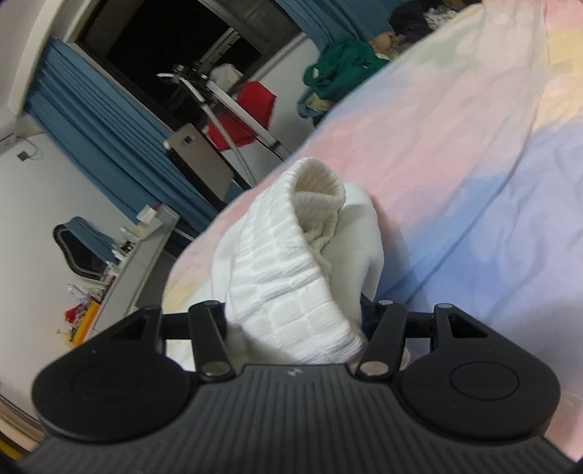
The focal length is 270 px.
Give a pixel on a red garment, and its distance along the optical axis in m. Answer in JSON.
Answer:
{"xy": [260, 104], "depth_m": 1.218}

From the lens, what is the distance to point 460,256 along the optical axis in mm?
162

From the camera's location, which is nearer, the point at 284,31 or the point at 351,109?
the point at 351,109

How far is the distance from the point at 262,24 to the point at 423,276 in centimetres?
183.1

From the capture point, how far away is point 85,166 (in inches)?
66.37

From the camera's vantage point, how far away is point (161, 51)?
4.825 feet

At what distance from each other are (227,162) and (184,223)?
3.034ft

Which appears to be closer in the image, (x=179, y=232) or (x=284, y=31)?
(x=284, y=31)

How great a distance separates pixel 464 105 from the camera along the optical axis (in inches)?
9.43

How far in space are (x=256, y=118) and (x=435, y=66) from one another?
103.3 centimetres

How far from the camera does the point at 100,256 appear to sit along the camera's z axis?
5.181 feet

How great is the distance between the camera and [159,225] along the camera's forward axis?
65.41 inches

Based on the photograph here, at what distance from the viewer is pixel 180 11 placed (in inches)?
50.67

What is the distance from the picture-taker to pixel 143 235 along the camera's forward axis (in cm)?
171.8

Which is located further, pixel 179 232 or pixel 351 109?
pixel 179 232

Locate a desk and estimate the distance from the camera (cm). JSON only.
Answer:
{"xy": [138, 255], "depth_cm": 142.7}

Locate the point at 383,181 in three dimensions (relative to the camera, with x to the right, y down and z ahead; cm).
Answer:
(9.1, -5.2, 27.4)

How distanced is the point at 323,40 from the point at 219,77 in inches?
27.97

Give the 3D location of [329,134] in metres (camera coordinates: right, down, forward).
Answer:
(0.056, -0.166, 0.448)
